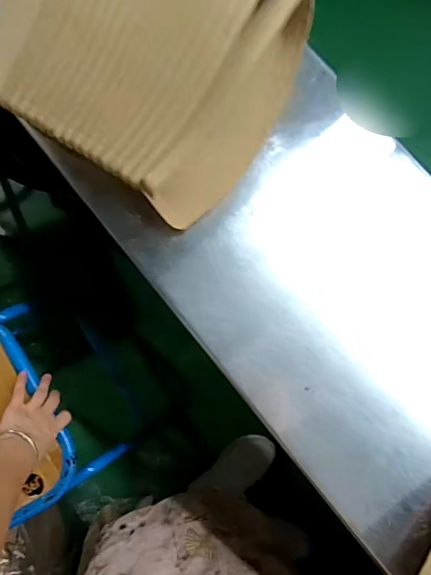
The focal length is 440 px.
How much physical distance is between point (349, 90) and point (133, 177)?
30.0 cm

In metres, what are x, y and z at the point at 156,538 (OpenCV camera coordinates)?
(-0.101, 0.415, 0.688)

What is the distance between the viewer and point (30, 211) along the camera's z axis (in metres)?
1.13

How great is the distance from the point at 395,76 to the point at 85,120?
33.0cm

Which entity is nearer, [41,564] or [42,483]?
[42,483]

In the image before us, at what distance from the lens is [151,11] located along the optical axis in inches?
11.59

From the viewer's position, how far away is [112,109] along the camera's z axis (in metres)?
0.31

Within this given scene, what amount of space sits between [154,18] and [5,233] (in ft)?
3.17

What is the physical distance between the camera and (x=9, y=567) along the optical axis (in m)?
0.85

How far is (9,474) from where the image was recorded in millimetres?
409

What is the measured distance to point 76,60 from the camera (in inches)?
11.90

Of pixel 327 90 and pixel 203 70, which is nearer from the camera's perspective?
pixel 203 70

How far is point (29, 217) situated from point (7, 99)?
35.21 inches

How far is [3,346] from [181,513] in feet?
1.38

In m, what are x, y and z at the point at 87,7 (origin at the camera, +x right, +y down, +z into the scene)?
(-0.087, -0.185, 0.294)

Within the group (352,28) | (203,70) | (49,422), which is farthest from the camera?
(49,422)

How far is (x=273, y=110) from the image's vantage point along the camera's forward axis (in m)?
0.39

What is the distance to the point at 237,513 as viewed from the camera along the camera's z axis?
0.80 m

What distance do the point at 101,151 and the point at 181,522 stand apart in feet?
2.11

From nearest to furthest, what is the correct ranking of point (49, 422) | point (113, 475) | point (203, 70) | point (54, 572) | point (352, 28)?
point (203, 70) → point (352, 28) → point (49, 422) → point (54, 572) → point (113, 475)

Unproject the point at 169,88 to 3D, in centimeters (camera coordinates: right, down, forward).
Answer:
(-3.4, -13.3, 30.2)

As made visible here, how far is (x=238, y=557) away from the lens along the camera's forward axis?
650mm
